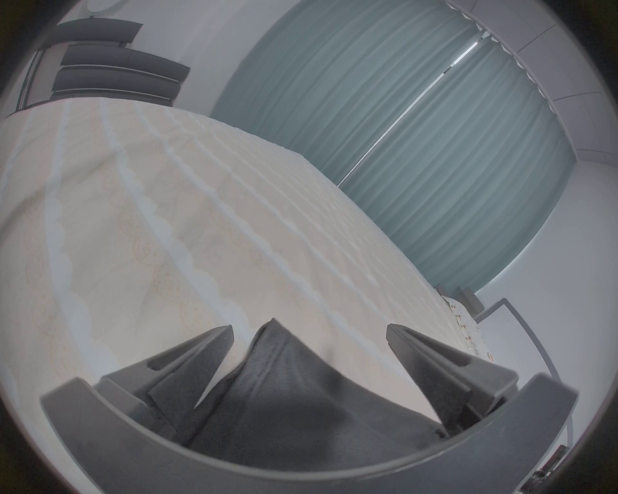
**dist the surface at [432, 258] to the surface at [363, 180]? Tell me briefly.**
As the crow flies, the surface at [432, 258] to the surface at [363, 180] is 92.4 cm.

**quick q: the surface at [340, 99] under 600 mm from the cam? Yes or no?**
No

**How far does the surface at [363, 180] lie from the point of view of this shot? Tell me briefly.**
The surface at [363, 180] has a depth from the camera of 125.3 cm.

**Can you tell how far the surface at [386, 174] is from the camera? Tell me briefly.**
The camera sees the surface at [386, 174] at a depth of 118.3 cm.

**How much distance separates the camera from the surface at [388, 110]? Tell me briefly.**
The distance from the camera to the surface at [388, 110] is 101.1 cm.

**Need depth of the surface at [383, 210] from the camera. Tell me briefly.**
The surface at [383, 210] appears at a camera distance of 127.0 cm.

